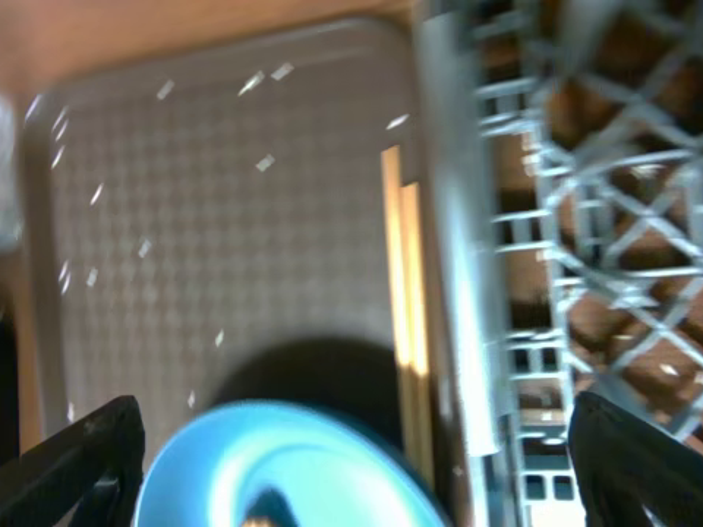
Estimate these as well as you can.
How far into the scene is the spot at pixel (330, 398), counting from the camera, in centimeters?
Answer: 29.1
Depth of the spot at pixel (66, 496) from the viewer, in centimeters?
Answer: 6.3
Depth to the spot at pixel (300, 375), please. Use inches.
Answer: 11.7
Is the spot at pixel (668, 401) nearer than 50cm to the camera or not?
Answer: Yes.
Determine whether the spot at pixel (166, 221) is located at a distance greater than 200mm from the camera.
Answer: Yes.
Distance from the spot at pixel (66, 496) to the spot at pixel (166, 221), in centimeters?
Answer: 27.9
